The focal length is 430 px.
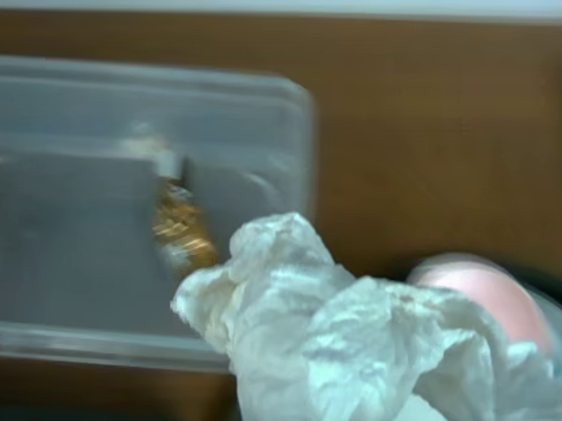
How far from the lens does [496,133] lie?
0.401 meters

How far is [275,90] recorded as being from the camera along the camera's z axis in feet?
1.014

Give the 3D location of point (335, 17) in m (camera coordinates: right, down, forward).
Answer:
(0.060, -0.212, 0.477)

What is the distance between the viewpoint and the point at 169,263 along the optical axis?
324mm

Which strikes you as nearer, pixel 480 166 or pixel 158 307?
pixel 158 307

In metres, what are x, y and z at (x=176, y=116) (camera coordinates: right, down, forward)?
(-0.086, -0.077, 0.360)

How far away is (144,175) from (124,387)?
17.3 centimetres

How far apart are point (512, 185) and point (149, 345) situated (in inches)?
12.99

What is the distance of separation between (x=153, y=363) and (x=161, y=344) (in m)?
0.014

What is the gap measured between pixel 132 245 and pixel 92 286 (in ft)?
0.140

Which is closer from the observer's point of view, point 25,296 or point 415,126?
point 25,296

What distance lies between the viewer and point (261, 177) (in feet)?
1.235

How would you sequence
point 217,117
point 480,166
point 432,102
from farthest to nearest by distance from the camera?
point 432,102 → point 480,166 → point 217,117

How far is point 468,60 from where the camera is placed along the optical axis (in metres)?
0.445

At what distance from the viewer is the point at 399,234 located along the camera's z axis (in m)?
0.356

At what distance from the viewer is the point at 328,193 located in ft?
1.238

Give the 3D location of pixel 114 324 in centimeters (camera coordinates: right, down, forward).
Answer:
(-12.3, 8.5, 32.2)

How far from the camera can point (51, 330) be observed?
1.052ft

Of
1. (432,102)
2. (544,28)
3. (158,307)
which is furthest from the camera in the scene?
(544,28)

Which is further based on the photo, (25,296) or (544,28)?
(544,28)

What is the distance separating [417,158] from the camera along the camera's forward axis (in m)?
0.391

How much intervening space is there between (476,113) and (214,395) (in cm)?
34.5

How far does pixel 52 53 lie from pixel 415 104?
0.377m
